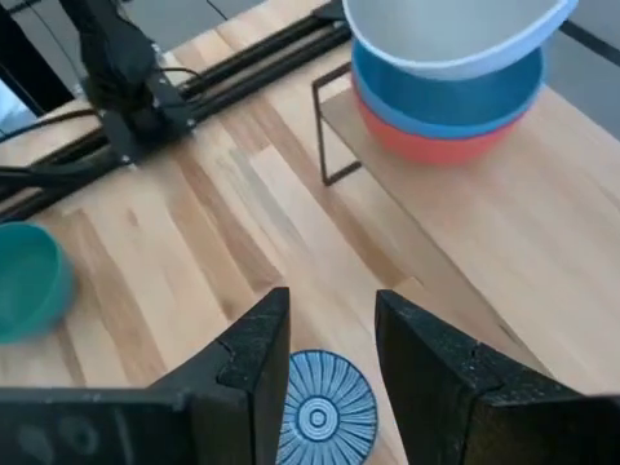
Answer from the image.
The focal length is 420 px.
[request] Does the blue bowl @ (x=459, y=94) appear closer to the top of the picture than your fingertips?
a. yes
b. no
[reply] a. yes
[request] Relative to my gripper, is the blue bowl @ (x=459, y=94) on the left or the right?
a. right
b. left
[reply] a. right
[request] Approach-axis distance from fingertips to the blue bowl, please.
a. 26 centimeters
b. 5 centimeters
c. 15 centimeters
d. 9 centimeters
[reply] a. 26 centimeters
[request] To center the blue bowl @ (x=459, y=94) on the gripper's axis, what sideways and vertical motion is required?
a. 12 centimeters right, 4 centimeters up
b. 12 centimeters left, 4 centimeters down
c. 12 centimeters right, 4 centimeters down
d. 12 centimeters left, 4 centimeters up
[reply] a. 12 centimeters right, 4 centimeters up
